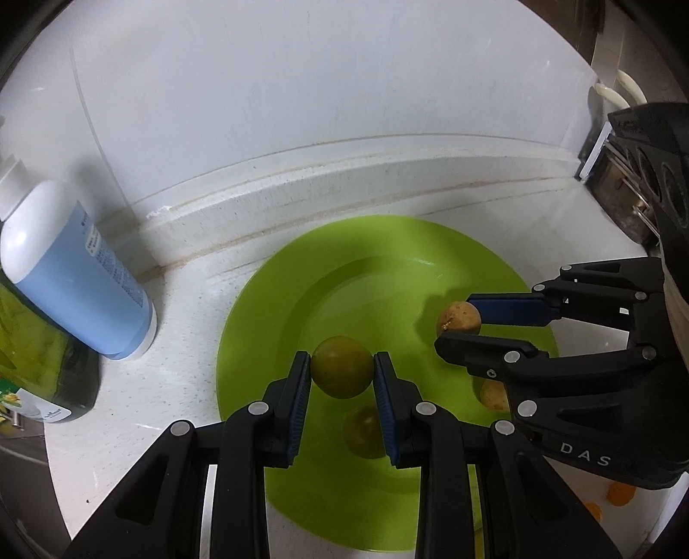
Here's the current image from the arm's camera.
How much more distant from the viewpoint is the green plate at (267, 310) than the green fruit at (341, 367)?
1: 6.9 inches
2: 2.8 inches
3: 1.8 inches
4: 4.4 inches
3

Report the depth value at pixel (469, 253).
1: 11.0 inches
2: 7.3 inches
2

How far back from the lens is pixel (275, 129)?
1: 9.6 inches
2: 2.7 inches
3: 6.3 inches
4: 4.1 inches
3

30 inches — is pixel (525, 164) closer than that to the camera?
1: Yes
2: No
1

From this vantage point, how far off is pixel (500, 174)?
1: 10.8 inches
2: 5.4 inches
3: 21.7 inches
1

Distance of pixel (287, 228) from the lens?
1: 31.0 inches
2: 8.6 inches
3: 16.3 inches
2

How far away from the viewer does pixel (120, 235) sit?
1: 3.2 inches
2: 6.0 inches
2

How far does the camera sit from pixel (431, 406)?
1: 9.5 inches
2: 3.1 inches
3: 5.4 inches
2

